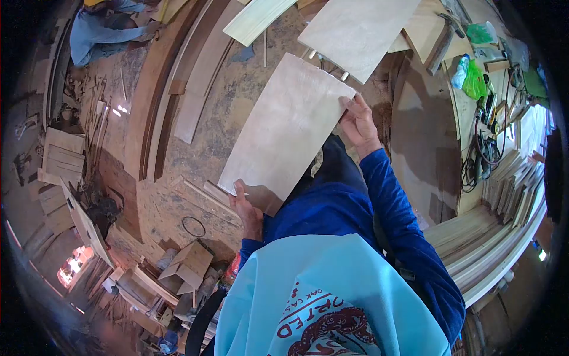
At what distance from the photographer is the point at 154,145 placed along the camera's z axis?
1.316m

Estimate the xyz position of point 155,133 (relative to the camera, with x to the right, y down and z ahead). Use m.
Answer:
(-1.095, -0.372, 1.261)

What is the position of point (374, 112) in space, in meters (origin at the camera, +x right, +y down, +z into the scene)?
(0.693, -0.477, 1.177)

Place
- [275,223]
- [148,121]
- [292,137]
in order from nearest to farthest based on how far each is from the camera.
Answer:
[292,137], [275,223], [148,121]

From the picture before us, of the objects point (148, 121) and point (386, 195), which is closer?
point (386, 195)

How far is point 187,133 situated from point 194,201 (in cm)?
69.1

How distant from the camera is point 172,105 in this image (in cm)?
123.5

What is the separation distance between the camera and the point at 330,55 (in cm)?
35.9

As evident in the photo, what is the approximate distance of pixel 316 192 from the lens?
0.508 meters

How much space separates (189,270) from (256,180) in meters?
1.559

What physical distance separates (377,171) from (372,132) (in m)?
0.090

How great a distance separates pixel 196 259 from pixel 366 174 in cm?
179.3

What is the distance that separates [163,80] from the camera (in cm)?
106.3

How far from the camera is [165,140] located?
138.3cm

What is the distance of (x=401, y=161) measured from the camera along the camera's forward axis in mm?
1119

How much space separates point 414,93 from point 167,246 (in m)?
3.132

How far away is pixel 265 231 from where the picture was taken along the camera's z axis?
501mm

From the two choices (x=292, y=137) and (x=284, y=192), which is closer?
(x=292, y=137)

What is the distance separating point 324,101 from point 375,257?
0.360m

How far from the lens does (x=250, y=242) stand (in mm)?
472

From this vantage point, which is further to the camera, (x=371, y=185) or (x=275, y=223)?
(x=275, y=223)

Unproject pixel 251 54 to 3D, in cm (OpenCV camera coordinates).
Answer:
(-22.2, -87.8, 107.9)

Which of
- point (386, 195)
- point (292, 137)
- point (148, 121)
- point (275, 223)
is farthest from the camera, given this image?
point (148, 121)
